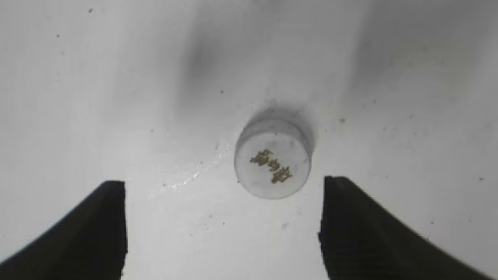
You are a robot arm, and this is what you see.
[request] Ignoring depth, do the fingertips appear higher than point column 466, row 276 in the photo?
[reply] Yes.
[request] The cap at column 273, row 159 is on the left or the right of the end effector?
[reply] That's right.
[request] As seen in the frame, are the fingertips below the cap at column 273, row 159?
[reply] Yes.
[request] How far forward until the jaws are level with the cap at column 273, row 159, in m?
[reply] 0.032 metres in the pointing direction.
